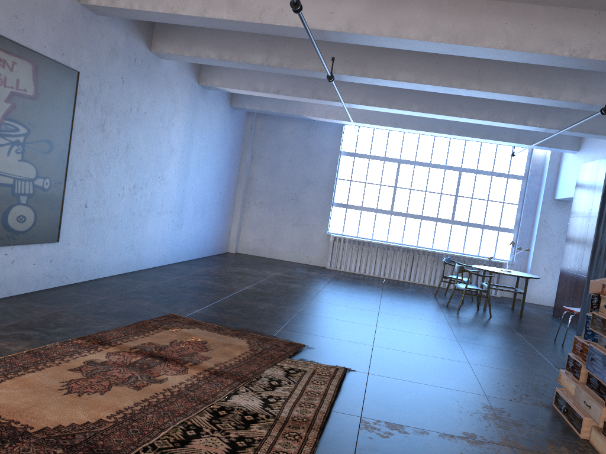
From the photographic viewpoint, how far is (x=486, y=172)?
1292 cm

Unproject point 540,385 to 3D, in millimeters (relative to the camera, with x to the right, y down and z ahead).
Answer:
(2242, 1539, 5470)

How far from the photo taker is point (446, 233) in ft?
43.0

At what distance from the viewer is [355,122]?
38.1 feet

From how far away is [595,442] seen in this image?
157 inches

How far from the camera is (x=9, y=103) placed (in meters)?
5.37

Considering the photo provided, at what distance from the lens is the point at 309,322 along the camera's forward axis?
6.80 meters

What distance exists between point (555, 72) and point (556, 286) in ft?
21.3

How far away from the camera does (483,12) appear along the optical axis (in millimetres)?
5635

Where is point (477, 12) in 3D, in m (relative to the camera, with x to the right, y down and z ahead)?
(1.64, -2.43, 5.65)

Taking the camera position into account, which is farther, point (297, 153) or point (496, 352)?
point (297, 153)

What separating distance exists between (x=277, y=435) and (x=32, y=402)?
1.54 metres

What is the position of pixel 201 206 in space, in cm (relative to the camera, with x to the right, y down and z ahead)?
(-264, -68, 1116)

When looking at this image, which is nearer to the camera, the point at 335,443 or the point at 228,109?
the point at 335,443

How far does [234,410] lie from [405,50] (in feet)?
19.1

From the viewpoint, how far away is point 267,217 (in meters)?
13.6

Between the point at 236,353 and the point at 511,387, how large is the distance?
2745 millimetres

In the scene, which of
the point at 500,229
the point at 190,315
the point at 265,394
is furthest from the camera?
the point at 500,229

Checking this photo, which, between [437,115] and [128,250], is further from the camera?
[437,115]

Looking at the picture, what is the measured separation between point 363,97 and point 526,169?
5.36 m

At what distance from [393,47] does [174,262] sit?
617 centimetres

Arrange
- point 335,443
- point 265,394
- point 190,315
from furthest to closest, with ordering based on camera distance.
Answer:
point 190,315, point 265,394, point 335,443

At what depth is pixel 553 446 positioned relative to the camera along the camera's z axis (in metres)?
3.90
